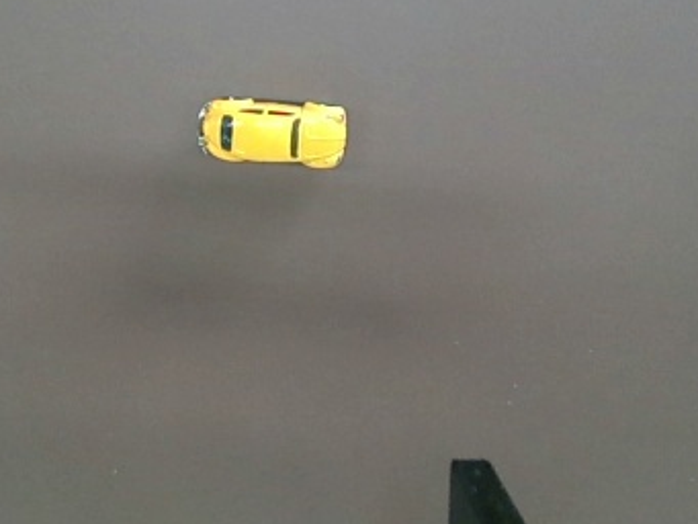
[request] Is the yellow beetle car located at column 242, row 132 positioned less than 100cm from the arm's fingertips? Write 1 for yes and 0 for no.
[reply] 1
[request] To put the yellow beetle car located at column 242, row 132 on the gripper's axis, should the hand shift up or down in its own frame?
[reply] up
